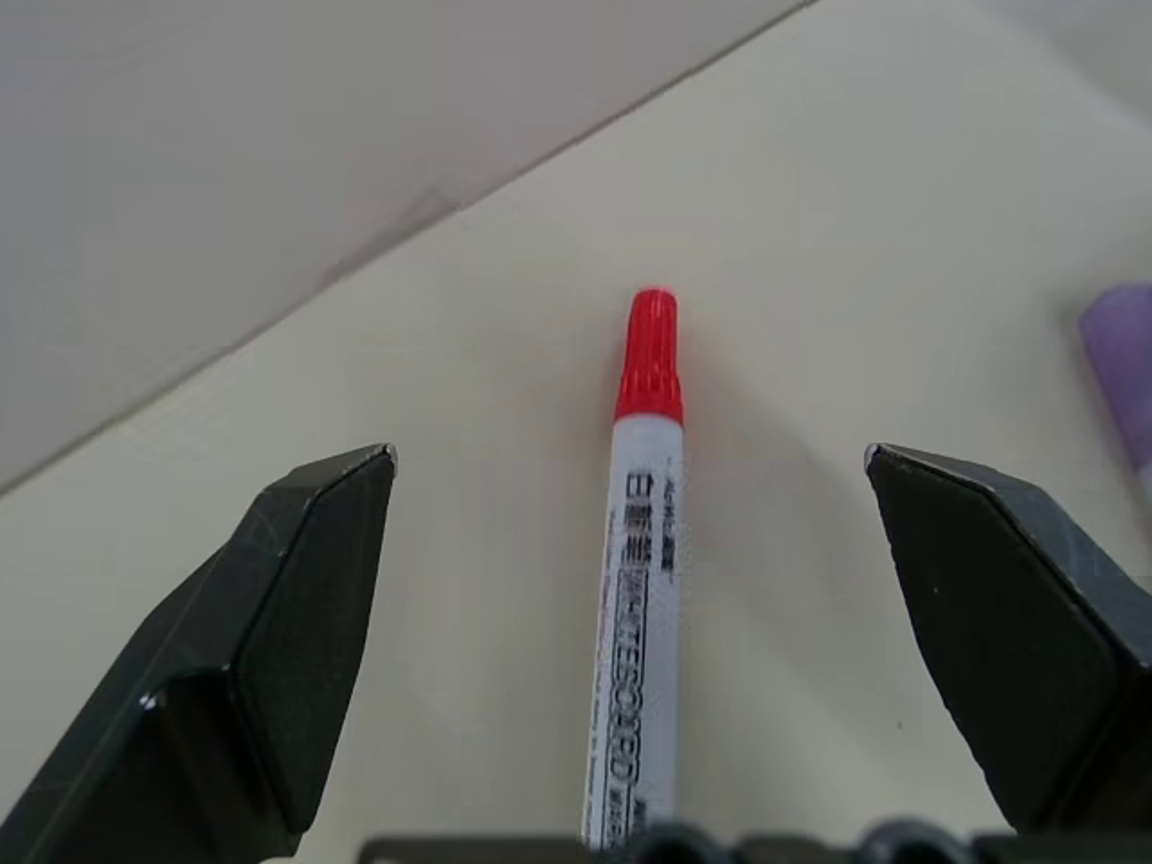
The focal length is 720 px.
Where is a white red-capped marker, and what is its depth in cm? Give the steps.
Location: (636, 596)
Opposite edges: (603, 567), (678, 572)
Size in the image = sqrt((678 - 603)^2 + (572 - 567)^2) = 75 px
True size: about 1.3 cm
Depth = focal length * true size / size in the image = 720 * 1.3 / 75 = 12.5 cm
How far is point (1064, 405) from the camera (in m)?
0.14
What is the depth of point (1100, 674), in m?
0.06
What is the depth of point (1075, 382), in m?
0.14
